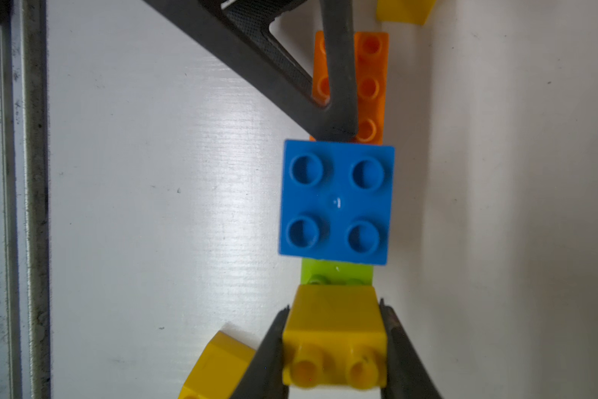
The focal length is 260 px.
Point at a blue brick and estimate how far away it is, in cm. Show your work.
Position in the image: (337, 176)
Edges: (282, 198), (390, 205)
Size in pixels = sqrt((390 - 282)^2 + (205 - 198)^2) = 108 px
Physical size ≈ 3.3 cm
Distance = focal length * physical size / size in pixels = 260 * 3.3 / 108 = 7.9 cm
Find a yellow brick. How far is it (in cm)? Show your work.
Position in the image: (335, 336)
Edges: (282, 336), (386, 337)
Size in pixels = sqrt((386 - 282)^2 + (337 - 336)^2) = 104 px
Physical size ≈ 3.0 cm
Distance = focal length * physical size / size in pixels = 260 * 3.0 / 104 = 7.5 cm
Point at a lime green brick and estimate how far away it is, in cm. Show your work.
Position in the image: (320, 271)
Edges: (301, 271), (373, 274)
Size in pixels = sqrt((373 - 301)^2 + (274 - 271)^2) = 72 px
Physical size ≈ 2.9 cm
Distance = focal length * physical size / size in pixels = 260 * 2.9 / 72 = 10.5 cm
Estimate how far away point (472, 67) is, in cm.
15.9
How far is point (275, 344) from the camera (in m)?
0.076
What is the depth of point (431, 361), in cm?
16.8
